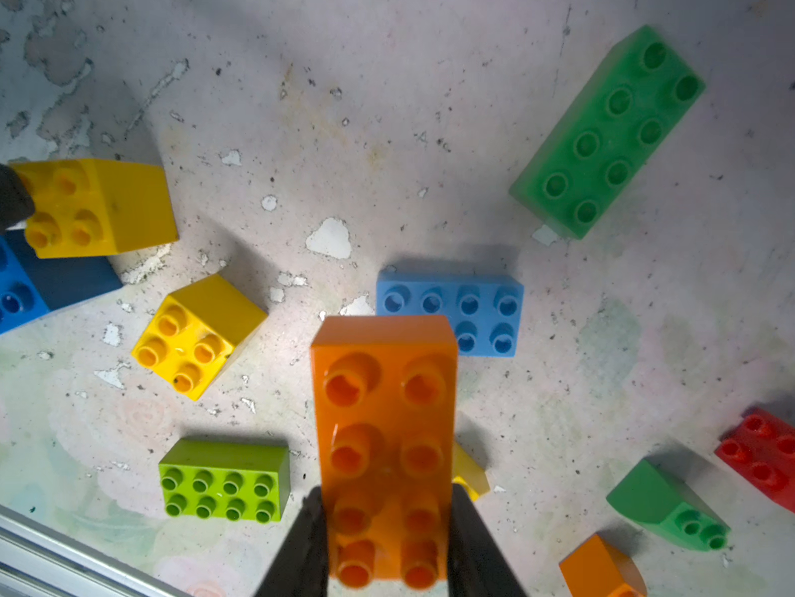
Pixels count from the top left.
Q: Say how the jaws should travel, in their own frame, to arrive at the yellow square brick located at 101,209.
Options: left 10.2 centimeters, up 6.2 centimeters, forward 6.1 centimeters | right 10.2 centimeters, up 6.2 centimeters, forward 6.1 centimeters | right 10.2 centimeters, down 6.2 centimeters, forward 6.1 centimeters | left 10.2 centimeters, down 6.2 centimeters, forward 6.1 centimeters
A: left 10.2 centimeters, up 6.2 centimeters, forward 6.1 centimeters
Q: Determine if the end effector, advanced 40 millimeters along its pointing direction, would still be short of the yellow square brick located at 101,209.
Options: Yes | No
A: Yes
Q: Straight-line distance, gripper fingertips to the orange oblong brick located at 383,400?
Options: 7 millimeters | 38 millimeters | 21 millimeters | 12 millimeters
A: 38 millimeters
